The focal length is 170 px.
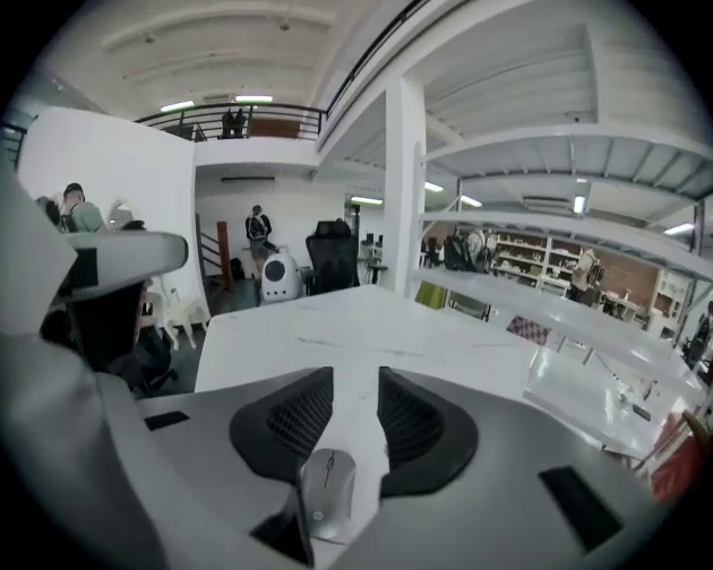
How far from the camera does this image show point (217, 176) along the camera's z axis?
108.23 inches

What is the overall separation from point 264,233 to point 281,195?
3.699ft

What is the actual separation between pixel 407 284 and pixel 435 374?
1.051 m

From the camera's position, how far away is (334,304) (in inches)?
23.47

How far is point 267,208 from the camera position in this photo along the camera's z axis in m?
3.493

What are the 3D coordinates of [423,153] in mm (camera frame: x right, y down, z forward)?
(486, -954, 1005)

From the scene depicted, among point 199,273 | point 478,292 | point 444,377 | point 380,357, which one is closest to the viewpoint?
point 444,377

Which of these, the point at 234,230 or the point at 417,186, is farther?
the point at 234,230

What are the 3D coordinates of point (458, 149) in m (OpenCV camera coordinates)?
(0.580, -0.767, 0.729)

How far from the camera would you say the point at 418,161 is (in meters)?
1.002

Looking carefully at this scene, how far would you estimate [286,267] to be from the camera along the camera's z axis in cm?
131.9

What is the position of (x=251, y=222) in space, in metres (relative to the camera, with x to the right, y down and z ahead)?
(-2.136, -1.279, 3.053)

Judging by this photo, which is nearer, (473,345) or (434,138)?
(473,345)

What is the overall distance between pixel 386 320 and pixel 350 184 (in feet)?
16.225

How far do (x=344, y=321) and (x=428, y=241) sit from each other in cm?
626.8

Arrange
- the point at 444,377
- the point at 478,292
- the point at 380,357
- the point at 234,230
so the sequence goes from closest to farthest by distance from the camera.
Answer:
the point at 444,377
the point at 380,357
the point at 478,292
the point at 234,230

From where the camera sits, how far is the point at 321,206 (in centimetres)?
405.3

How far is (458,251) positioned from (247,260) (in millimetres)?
4105

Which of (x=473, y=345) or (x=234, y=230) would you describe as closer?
(x=473, y=345)

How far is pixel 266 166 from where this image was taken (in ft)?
8.843

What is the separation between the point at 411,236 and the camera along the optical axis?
1190 mm

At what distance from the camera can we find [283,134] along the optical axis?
2.460 meters

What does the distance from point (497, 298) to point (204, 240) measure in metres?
4.397
